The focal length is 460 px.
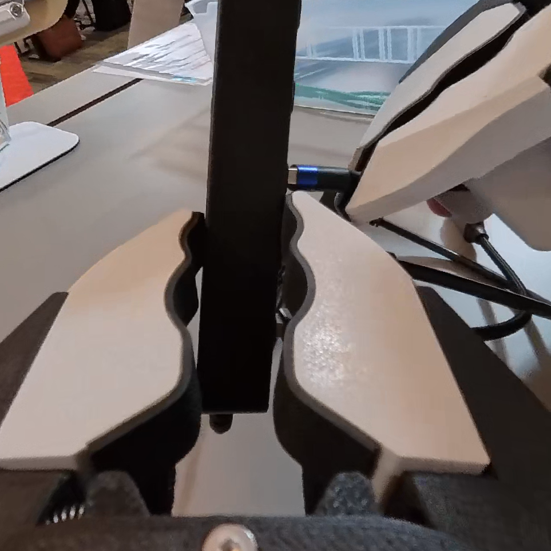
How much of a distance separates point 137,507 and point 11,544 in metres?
0.014

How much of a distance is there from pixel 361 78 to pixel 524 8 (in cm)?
26.1

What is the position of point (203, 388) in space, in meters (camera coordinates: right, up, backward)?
(-0.020, -0.030, -0.127)

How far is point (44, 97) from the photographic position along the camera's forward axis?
64.1cm

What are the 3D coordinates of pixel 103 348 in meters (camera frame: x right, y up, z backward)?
(-0.031, -0.012, -0.080)

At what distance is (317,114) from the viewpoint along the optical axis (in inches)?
16.87

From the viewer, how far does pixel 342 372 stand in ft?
0.259

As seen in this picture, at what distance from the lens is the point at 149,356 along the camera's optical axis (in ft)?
0.258

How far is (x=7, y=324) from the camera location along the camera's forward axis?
0.935 feet

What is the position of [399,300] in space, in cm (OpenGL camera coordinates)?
(2.4, -0.4, -9.4)

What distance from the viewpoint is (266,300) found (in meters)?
0.127

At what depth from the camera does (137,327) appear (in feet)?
0.275

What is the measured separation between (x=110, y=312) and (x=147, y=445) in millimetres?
28

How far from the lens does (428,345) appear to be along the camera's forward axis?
8.5 centimetres

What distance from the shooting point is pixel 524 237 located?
0.463ft
